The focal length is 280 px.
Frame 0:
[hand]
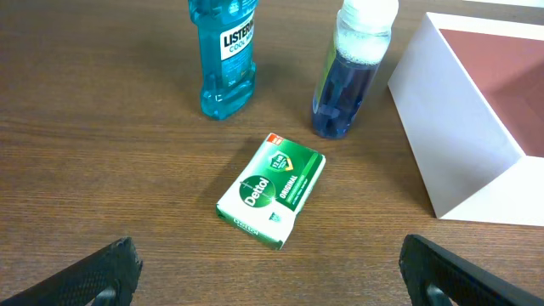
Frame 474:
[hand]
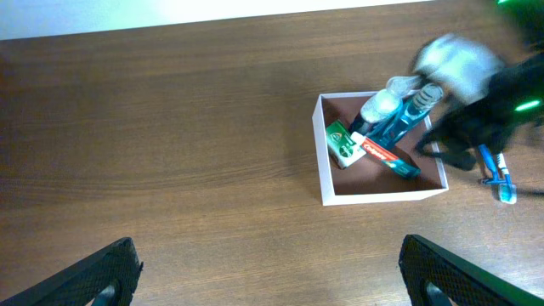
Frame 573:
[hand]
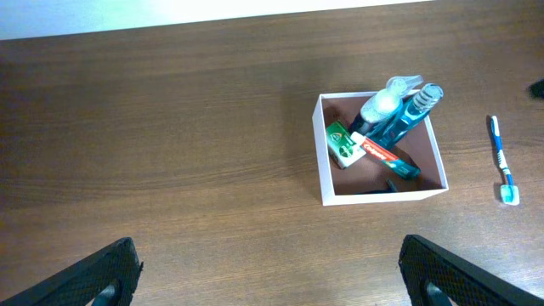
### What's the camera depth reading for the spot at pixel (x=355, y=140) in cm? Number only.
53.7

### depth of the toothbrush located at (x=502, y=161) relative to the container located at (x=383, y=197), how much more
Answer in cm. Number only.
7.2

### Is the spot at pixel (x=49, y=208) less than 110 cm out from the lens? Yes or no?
Yes.

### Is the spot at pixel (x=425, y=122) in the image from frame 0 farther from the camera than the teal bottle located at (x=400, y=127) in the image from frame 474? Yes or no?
No.

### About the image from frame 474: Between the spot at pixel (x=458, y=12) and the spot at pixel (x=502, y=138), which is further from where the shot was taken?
spot at pixel (x=458, y=12)

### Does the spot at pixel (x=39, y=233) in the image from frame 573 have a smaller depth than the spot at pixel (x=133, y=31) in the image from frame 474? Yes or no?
Yes.

